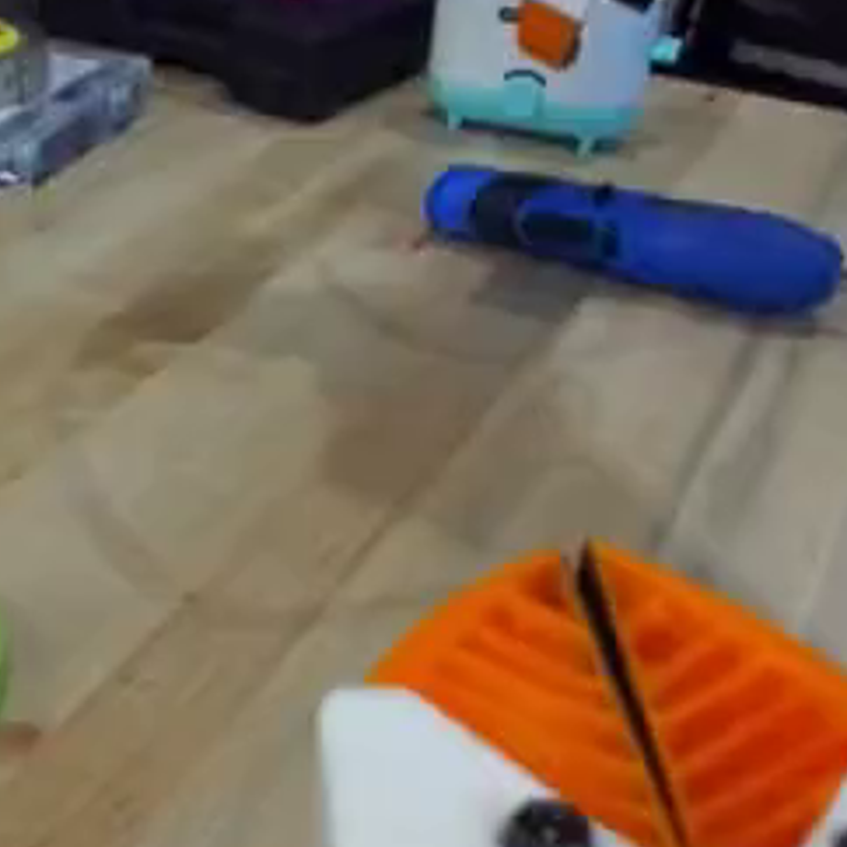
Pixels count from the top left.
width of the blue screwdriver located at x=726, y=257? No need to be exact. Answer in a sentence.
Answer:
The physical width of the blue screwdriver located at x=726, y=257 comes out to 4 cm.
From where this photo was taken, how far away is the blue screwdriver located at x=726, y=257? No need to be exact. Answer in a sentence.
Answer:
The depth of the blue screwdriver located at x=726, y=257 is 61 cm.
